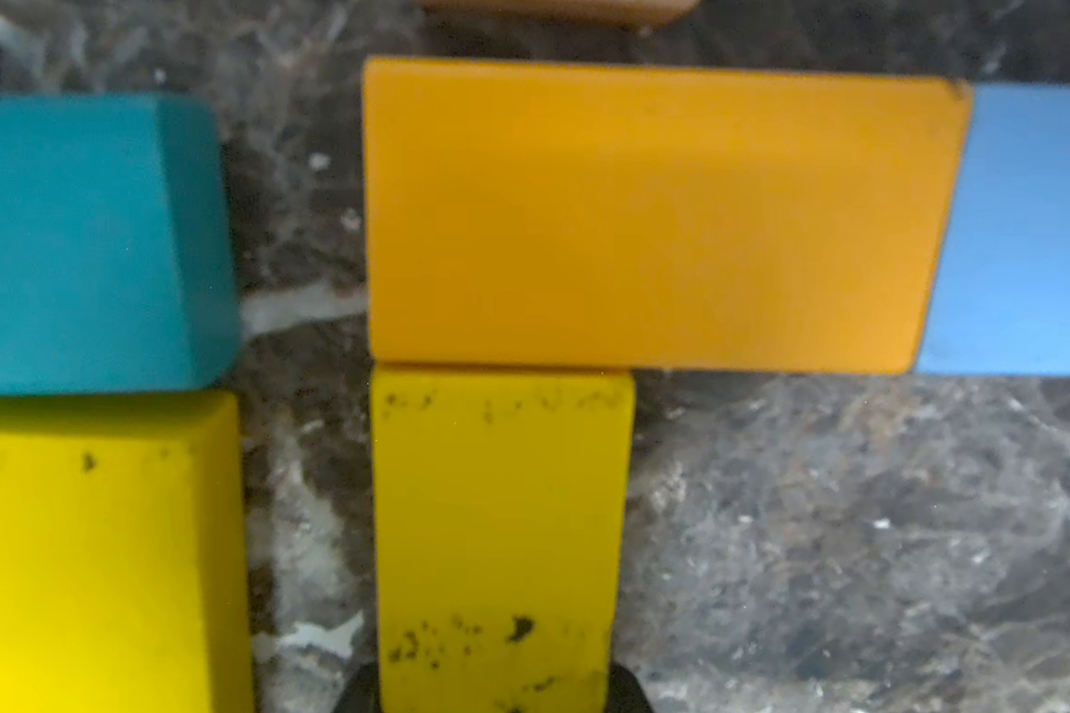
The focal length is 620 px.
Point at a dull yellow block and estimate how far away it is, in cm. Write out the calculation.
Location: (498, 451)
Endpoints: (380, 616), (612, 623)
Size in pixels = sqrt((612 - 380)^2 + (623 - 616)^2) = 232 px
Actual size ≈ 2.8 cm
Depth = focal length * actual size / size in pixels = 620 * 2.8 / 232 = 7.5 cm
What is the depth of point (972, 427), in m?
0.09
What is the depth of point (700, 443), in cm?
8.7
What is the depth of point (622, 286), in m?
0.07
